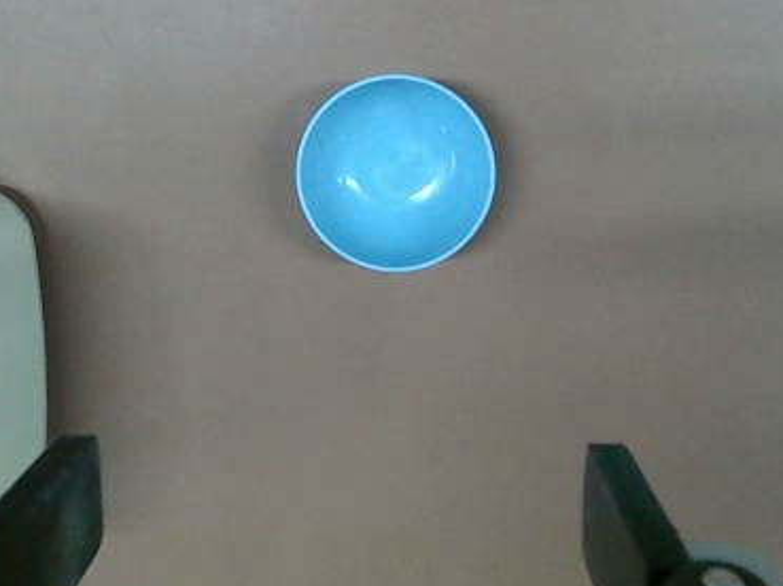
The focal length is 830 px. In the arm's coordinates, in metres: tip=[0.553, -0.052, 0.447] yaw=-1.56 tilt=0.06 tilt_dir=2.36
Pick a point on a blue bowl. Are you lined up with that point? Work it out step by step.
Blue bowl: pixel (395, 173)
Where the gripper would land: (407, 183)
Offset right in the image ~ -0.009 m
Offset up in the image ~ 0.007 m
Image right, in the arm's axes = (cos(yaw), sin(yaw)) = (cos(-1.56), sin(-1.56)) = (0.011, -1.000)
Image up, in the arm's axes = (-sin(yaw), cos(yaw)) = (1.000, 0.011)
Move = offset right * image right + offset up * image up = -0.009 * (0.011, -1.000) + 0.007 * (1.000, 0.011) = (0.007, 0.009) m
Target = tip + move = (0.553, -0.052) + (0.007, 0.009) = (0.560, -0.043) m
Distance to move = sqrt(0.007**2 + 0.009**2) = 0.011 m
Lined up (within 0.02 m)? 0.011 < 0.02, so yes
